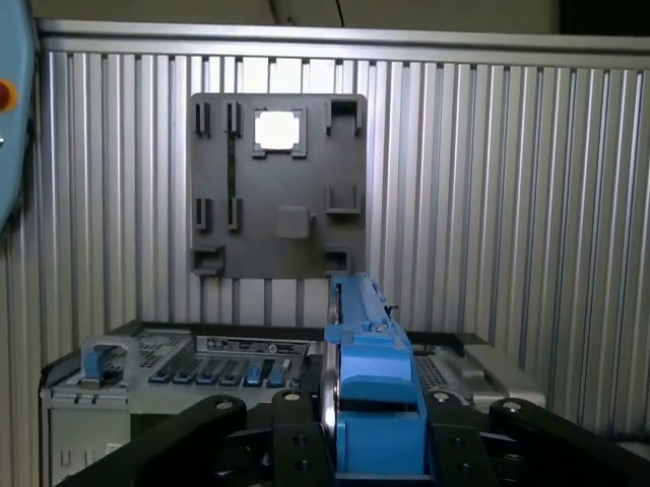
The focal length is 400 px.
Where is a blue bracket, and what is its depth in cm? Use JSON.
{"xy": [382, 408], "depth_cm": 10.7}
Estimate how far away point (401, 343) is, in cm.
11.8
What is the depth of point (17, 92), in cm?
42.9
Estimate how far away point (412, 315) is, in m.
0.488
